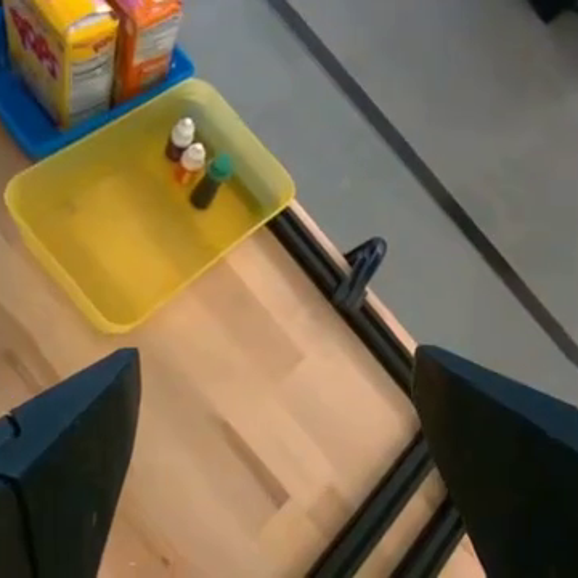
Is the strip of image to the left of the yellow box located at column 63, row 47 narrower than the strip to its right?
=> yes
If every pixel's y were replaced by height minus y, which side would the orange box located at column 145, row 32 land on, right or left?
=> left
